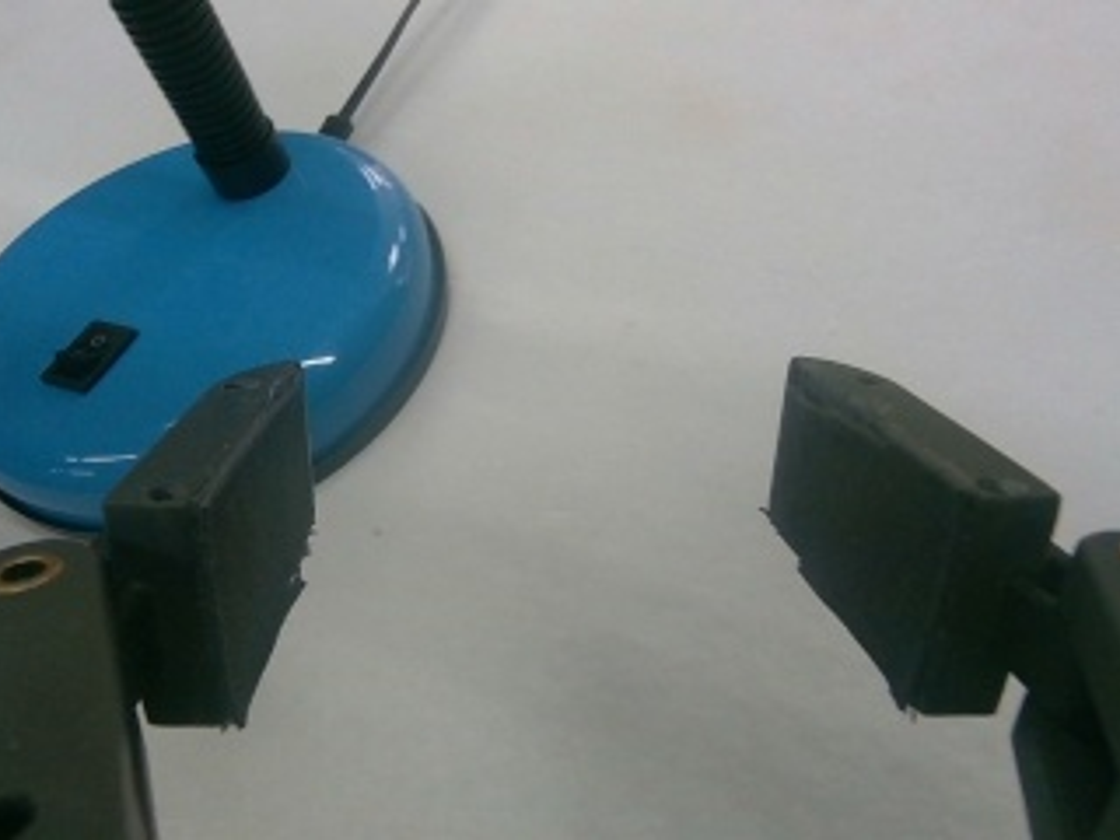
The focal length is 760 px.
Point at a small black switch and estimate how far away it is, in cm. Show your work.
Location: (85, 358)
Endpoints: (60, 386), (119, 326)
Apparent size = sqrt((119 - 60)**2 + (386 - 326)**2) = 84 px
Real size ~ 2.0 cm
Depth = focal length * real size / apparent size = 760 * 2.0 / 84 = 18.1 cm
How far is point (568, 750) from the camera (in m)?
0.139
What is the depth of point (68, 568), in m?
0.068
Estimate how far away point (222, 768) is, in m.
0.148
